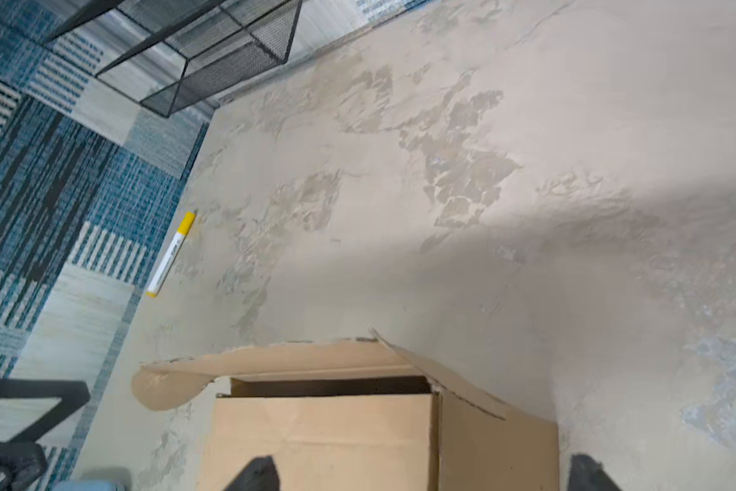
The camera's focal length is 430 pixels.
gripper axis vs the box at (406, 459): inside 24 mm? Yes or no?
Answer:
no
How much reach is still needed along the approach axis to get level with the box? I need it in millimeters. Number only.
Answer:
53
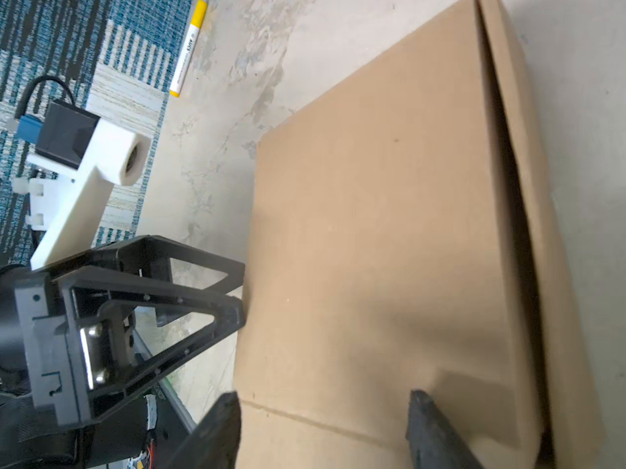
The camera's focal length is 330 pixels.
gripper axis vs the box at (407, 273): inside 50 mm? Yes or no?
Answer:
yes
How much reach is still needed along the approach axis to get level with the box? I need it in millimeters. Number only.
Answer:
37
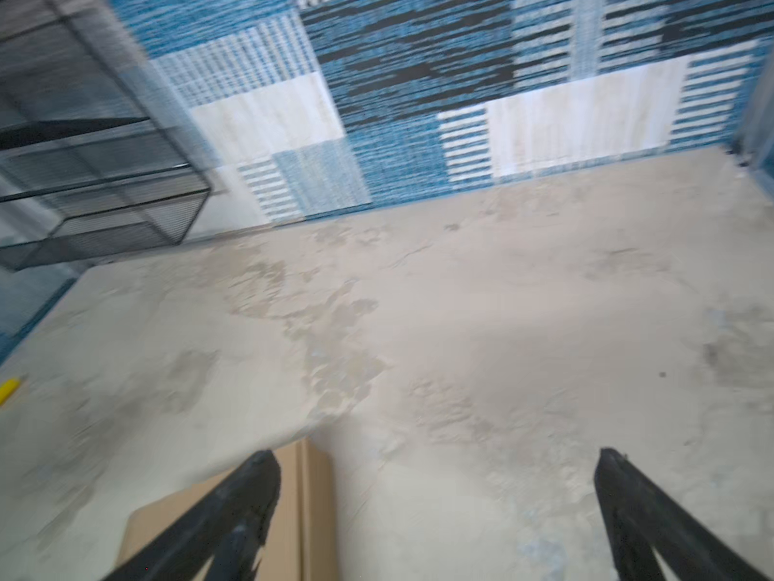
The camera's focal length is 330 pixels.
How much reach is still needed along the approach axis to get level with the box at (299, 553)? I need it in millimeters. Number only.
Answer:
62
